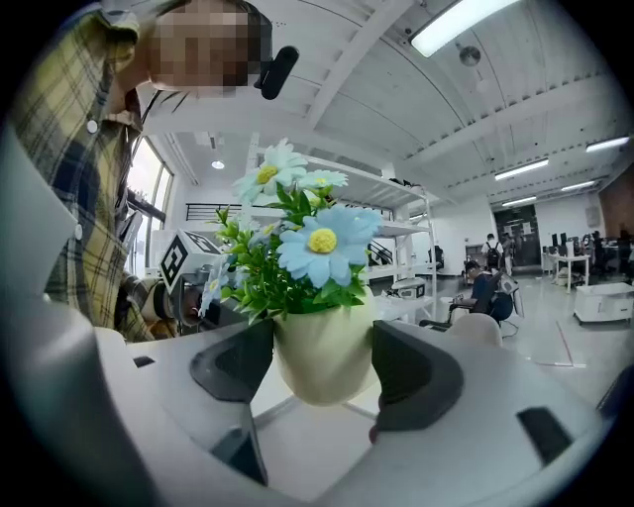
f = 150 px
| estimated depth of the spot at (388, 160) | 5.0 feet |
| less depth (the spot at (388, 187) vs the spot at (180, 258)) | The spot at (180, 258) |
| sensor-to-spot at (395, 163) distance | 5.2 feet |
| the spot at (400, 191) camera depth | 4.6 feet |
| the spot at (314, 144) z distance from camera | 3.9 feet |
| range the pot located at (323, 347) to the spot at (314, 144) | 4.9 feet |
